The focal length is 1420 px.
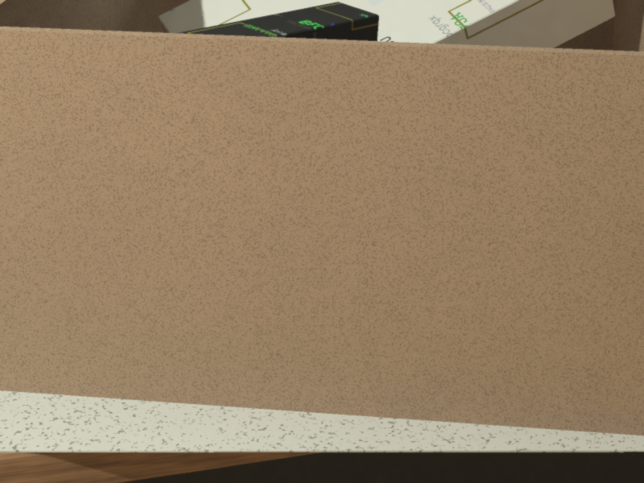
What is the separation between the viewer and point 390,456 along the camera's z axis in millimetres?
1761

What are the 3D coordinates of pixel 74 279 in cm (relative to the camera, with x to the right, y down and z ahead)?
(-14.1, 2.2, 80.5)

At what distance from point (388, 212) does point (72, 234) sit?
0.587 feet

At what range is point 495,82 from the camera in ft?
2.387

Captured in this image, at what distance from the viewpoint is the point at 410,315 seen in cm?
78.7

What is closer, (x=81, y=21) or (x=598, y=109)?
(x=598, y=109)

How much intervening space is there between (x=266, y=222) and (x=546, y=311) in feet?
0.528

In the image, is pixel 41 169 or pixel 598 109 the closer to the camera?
pixel 598 109

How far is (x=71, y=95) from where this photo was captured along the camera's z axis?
29.95 inches

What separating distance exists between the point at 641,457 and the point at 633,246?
3.889 ft

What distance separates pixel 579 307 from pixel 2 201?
324 mm

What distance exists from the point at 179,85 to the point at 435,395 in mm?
227

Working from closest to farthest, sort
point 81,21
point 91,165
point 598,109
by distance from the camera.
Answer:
point 598,109, point 91,165, point 81,21

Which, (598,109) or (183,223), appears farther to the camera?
(183,223)

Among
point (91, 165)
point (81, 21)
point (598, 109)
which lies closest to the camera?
point (598, 109)

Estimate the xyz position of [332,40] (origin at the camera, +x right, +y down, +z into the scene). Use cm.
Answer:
(0.5, -10.4, 73.5)

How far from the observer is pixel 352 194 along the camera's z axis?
0.762 metres

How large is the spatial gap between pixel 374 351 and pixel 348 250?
2.48 inches

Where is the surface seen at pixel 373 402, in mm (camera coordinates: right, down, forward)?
(29, 92, 812)

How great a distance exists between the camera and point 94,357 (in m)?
0.824

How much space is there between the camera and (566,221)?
0.753 metres

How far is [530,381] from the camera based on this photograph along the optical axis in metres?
0.793

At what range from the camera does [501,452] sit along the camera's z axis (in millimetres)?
1807
